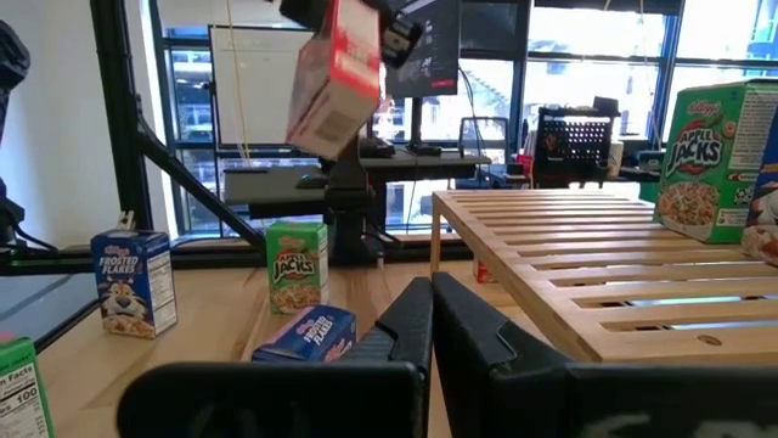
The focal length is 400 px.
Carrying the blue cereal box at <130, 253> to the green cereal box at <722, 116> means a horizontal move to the right in the frame.
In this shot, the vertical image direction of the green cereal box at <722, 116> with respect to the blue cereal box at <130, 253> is up.
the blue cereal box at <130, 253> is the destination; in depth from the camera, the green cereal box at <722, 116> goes farther
